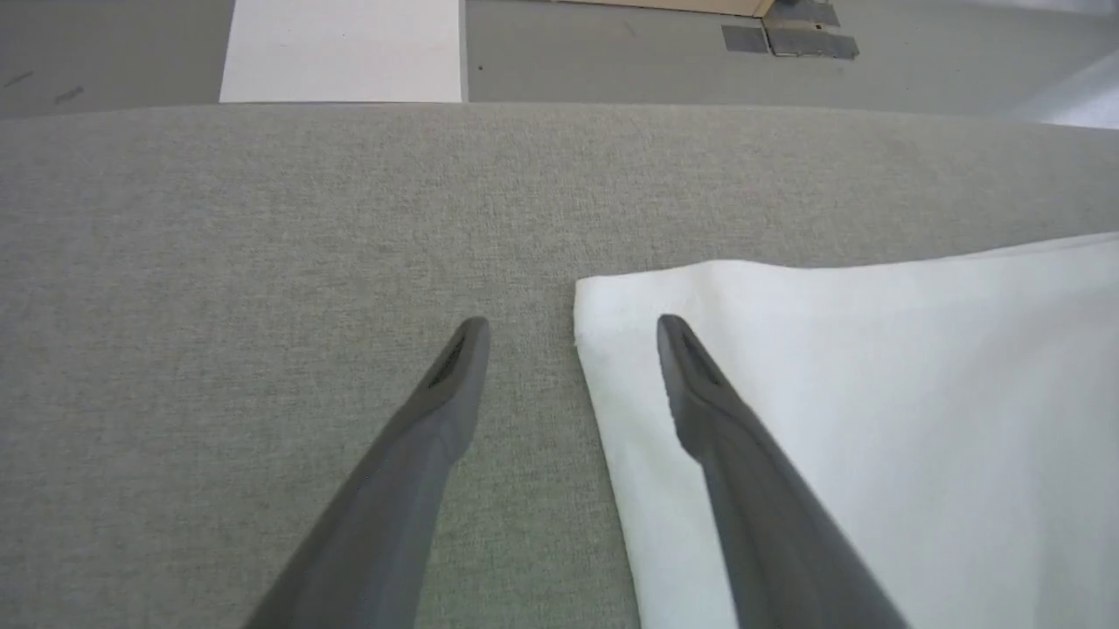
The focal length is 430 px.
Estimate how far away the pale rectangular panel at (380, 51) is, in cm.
41.9
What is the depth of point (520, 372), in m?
0.15
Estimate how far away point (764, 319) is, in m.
0.16
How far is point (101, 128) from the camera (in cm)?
16.8
